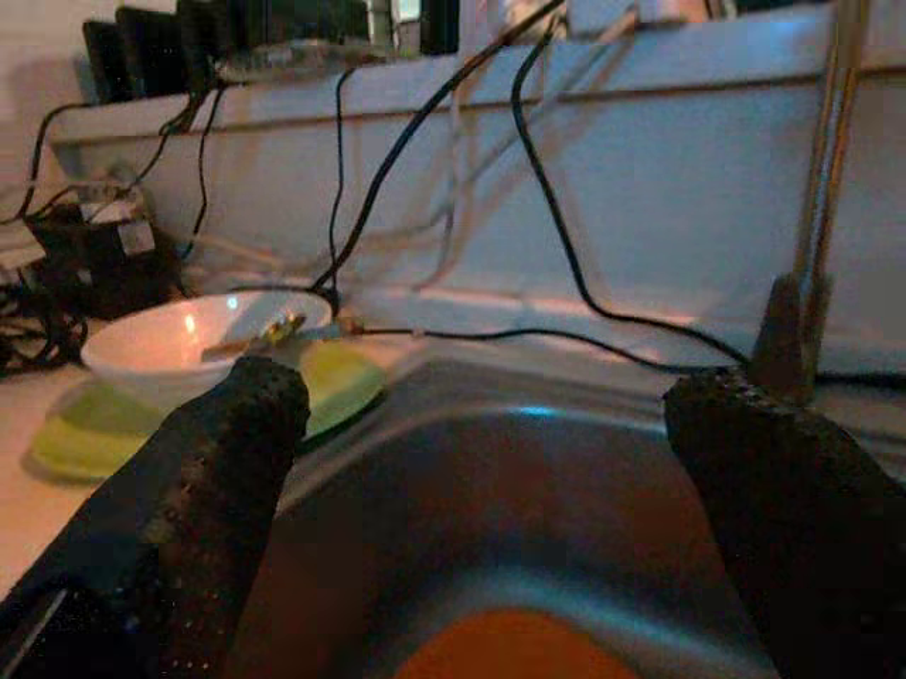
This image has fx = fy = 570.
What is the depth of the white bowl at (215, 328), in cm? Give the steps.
Actual size ≈ 14.8 cm
Endpoints: (109, 382), (290, 291)
Apparent size = √((290 - 109)² + (382 - 291)²) = 203 px
Depth = focal length × actual size / apparent size = 570 × 14.8 / 203 = 41.6 cm
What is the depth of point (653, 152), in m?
0.38
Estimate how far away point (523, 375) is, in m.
0.44
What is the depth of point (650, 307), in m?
0.43
